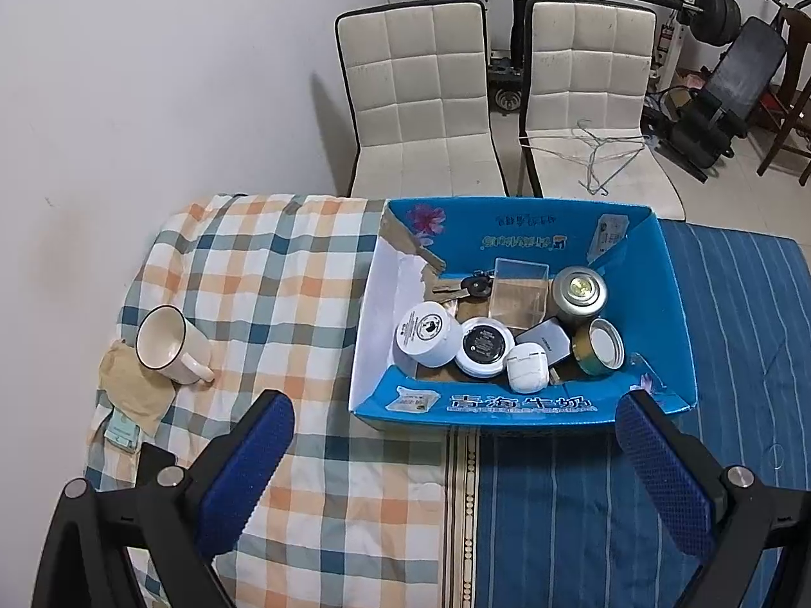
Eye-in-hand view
Input: Poking the gold-rimmed lid so it moves toward the image's vertical centre line: left or right side? Return JSON.
Output: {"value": "right"}
Input: If this photo were flipped left-to-right, would the gold-rimmed lid be to the left or right of the white mug? Return JSON.
Output: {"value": "left"}
Input: Would a gripper starting at the left edge of the image have less or more risk of hitting the white mug than one at the right edge? Return JSON.
Output: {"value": "more"}
Input: Swinging the camera to the right, is the blue cardboard box at pixel x=675, y=316 lost from view earlier or later than the middle of the current shot? Return JSON.
Output: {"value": "later"}
